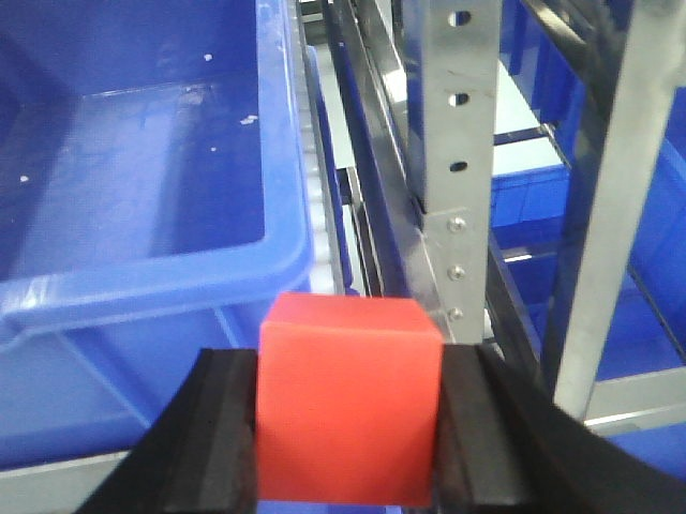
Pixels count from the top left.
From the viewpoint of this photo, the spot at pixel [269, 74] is 30.3 centimeters away.
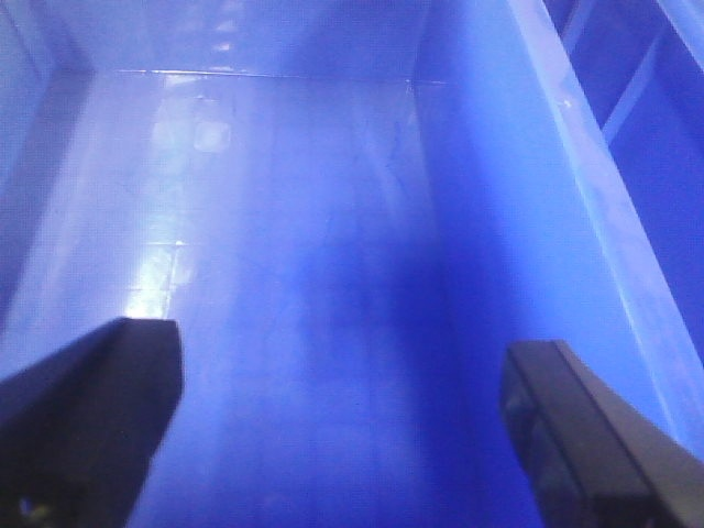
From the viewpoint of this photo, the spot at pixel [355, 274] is 37.0 centimeters away.
